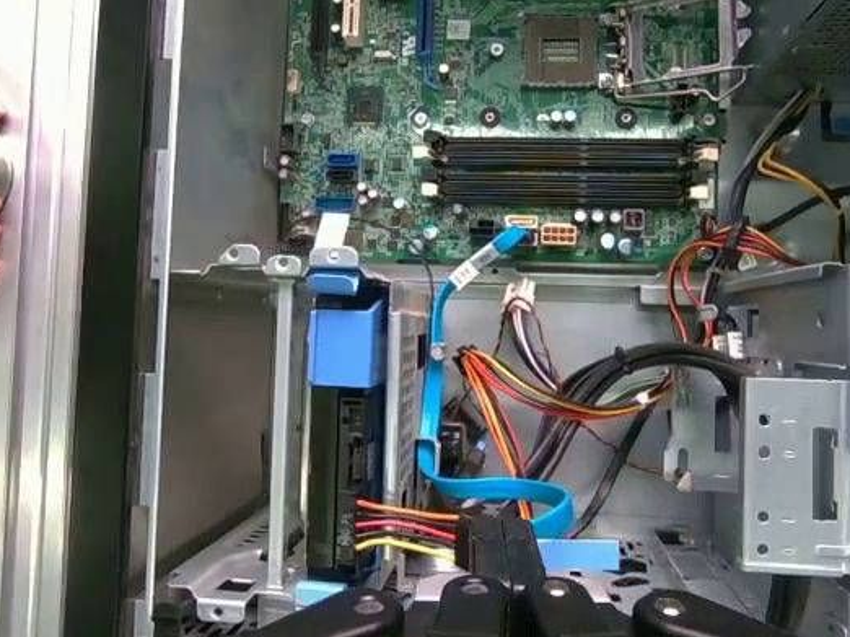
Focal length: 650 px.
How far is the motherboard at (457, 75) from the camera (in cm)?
35.5
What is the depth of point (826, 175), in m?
0.35
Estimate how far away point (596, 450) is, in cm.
35.8
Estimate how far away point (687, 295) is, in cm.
33.5
